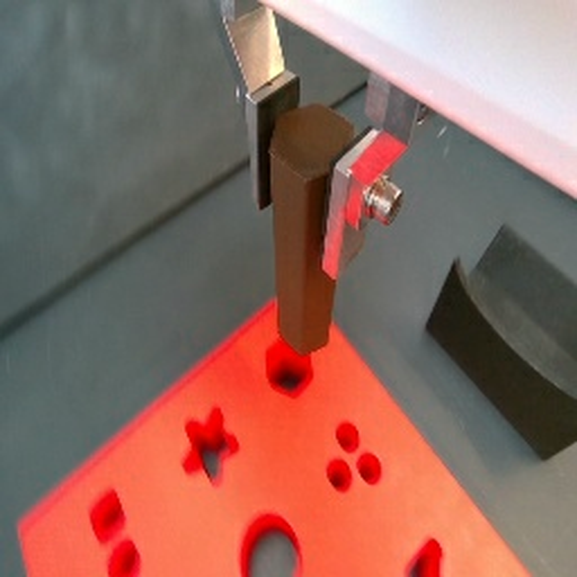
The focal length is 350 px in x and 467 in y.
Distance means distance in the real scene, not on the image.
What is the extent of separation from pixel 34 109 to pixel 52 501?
0.880ft

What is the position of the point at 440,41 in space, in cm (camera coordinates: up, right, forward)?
(3.6, 3.1, 6.8)

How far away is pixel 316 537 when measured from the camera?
21.2 cm

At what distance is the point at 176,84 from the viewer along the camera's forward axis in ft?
1.26

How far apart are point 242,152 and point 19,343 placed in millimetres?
278

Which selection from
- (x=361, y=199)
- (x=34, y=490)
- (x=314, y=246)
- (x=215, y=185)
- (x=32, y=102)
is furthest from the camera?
(x=215, y=185)

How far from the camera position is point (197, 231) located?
1.278ft

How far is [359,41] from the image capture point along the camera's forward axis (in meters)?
0.08

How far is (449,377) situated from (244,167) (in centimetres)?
28.6

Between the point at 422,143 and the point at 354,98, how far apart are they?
10.9cm

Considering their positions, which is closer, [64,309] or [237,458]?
[237,458]

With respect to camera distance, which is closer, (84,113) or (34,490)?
(34,490)

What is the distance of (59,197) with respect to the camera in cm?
34.6

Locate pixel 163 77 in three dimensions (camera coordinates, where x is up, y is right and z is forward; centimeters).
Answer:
(17.3, -12.8, 37.9)

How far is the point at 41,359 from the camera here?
1.070 ft

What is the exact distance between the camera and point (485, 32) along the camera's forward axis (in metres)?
0.07

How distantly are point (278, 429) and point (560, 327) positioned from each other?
25.9 cm

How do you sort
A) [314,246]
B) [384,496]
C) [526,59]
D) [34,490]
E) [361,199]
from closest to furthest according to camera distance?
[526,59]
[361,199]
[314,246]
[384,496]
[34,490]

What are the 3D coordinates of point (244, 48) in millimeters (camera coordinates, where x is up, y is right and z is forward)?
(66, -13, 127)

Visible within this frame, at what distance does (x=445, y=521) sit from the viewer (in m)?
0.21

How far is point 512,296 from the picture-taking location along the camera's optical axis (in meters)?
0.33

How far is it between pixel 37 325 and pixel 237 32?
12.84 inches
